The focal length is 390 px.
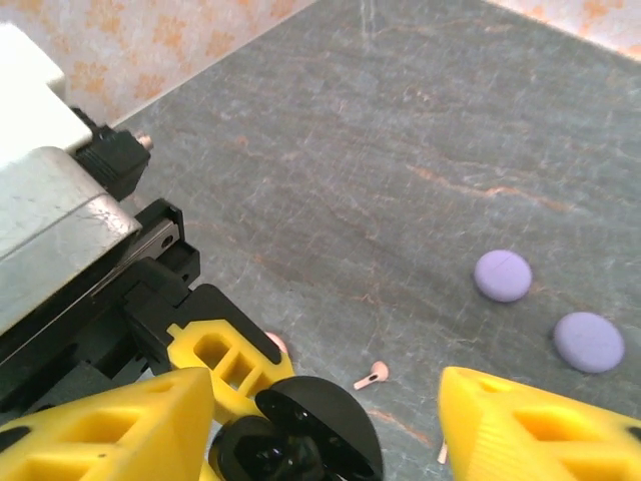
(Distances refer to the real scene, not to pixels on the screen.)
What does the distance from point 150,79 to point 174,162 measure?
0.229 m

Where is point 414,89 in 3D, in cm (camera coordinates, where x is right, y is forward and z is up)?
(11.9, 51.7, 19.6)

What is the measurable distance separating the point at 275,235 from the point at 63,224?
366mm

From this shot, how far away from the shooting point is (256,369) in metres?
0.133

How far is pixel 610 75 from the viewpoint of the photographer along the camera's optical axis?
481 millimetres

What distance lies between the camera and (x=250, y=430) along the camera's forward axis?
0.389 feet

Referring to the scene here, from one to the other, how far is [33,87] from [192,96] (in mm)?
544

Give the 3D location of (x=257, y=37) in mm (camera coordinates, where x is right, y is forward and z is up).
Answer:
(-108, 631, 323)

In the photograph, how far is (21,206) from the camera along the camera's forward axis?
0.214ft

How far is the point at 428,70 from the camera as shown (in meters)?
0.532

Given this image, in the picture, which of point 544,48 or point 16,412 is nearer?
point 16,412

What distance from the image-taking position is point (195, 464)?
0.083 meters

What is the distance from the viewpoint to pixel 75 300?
117 millimetres

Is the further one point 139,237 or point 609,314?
point 609,314

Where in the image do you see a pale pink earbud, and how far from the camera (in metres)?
[372, 378], 0.339 metres

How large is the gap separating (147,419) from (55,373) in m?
0.067

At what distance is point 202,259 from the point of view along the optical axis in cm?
43.2

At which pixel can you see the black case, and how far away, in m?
(310,441), 0.121 m

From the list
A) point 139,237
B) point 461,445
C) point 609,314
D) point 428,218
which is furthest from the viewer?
point 428,218
